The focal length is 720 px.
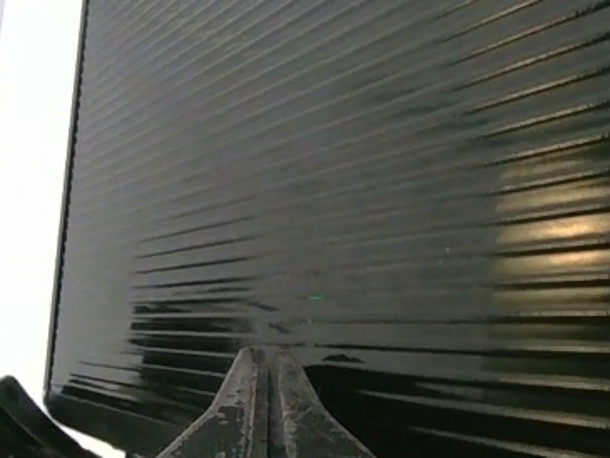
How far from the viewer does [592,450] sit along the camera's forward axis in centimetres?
10.7

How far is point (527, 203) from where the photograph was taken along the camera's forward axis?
0.123 metres

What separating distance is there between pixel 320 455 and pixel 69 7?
20.90 inches

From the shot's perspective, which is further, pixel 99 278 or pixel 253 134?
pixel 99 278

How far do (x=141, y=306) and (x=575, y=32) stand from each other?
0.148 metres

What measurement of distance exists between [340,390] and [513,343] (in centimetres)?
3.9

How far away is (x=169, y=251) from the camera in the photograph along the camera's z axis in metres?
0.215

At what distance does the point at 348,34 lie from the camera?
169 millimetres

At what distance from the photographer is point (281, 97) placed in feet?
0.601

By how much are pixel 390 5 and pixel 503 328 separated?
77 millimetres

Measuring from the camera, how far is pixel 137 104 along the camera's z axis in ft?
0.822

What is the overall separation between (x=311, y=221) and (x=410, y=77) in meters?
0.038

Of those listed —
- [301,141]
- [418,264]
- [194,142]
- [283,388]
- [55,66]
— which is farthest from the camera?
[55,66]

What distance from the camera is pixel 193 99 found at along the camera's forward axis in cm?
22.0

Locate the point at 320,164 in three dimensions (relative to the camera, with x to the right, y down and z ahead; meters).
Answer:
(0.003, -0.014, 0.167)

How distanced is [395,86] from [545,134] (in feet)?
0.130

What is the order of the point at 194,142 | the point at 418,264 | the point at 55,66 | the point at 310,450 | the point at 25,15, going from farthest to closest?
the point at 25,15
the point at 55,66
the point at 194,142
the point at 418,264
the point at 310,450

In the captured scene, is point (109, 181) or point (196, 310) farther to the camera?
point (109, 181)

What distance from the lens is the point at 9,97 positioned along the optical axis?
0.674 metres

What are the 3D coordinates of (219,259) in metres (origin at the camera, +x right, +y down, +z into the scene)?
(-0.023, 0.008, 0.190)

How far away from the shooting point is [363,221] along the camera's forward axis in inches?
5.99

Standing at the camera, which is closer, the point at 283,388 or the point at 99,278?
the point at 283,388

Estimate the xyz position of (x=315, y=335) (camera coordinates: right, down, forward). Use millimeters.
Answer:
(2, 23, 153)
